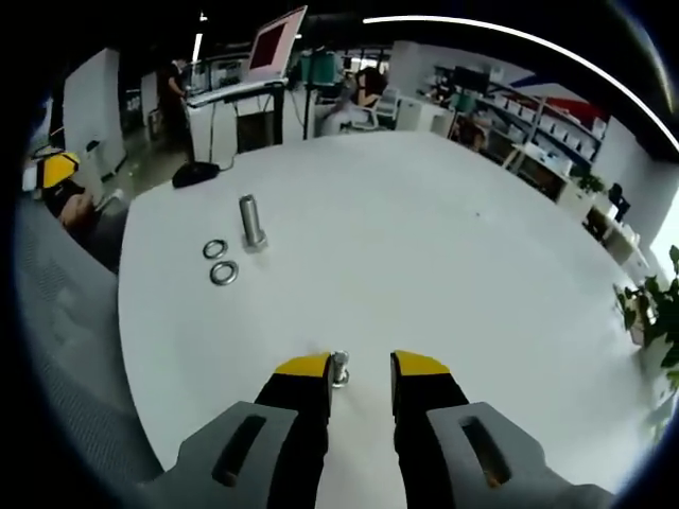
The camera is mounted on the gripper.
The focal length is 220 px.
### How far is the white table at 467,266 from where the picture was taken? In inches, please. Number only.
11.3

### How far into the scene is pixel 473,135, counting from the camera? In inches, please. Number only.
132.9

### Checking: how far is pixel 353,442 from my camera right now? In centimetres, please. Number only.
12.9

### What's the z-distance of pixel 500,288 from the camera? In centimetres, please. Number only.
26.5

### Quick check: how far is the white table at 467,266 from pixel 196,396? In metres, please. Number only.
0.351

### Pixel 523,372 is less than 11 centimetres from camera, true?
No

